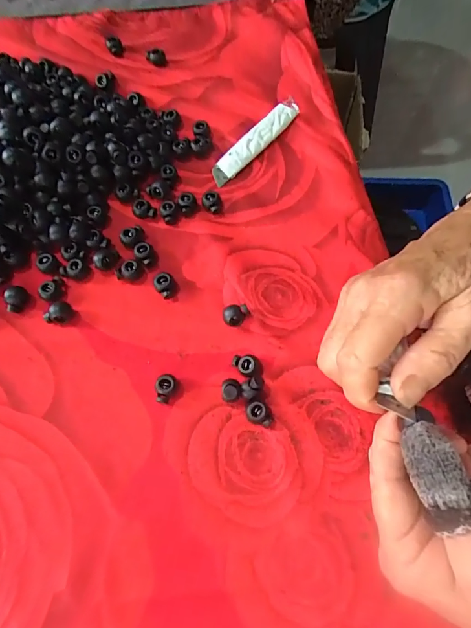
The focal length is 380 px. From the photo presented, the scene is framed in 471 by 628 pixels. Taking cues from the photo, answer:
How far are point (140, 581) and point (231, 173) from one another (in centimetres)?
29.6

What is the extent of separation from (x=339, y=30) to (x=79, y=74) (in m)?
0.57

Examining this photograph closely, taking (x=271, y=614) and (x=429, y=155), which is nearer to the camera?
(x=271, y=614)

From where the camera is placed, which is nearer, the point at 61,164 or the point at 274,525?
the point at 274,525

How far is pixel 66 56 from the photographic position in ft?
1.26

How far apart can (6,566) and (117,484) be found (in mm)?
71

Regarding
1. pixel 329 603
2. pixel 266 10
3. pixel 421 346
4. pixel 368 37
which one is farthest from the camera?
pixel 368 37

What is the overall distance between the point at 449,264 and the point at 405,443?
0.294 ft

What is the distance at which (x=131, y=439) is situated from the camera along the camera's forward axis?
248mm

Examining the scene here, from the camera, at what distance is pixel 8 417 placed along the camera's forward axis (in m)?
0.25

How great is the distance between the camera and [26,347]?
268mm

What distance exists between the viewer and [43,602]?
0.688 feet

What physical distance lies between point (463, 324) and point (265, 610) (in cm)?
18.7

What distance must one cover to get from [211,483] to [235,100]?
331 mm

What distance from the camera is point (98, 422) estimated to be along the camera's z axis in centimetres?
25.2

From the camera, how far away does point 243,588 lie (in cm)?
21.6

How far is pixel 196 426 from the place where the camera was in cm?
25.4

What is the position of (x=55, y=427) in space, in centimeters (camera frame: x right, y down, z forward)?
(-11.7, 7.4, 24.9)

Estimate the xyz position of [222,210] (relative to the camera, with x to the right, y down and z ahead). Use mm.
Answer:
(-11, -85, 311)

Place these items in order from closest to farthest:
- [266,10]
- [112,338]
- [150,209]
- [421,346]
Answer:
1. [421,346]
2. [112,338]
3. [150,209]
4. [266,10]

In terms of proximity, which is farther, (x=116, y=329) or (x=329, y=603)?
(x=116, y=329)

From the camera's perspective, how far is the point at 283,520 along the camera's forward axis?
0.23 metres

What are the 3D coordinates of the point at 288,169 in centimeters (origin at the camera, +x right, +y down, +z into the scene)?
(4.6, -12.4, 32.9)
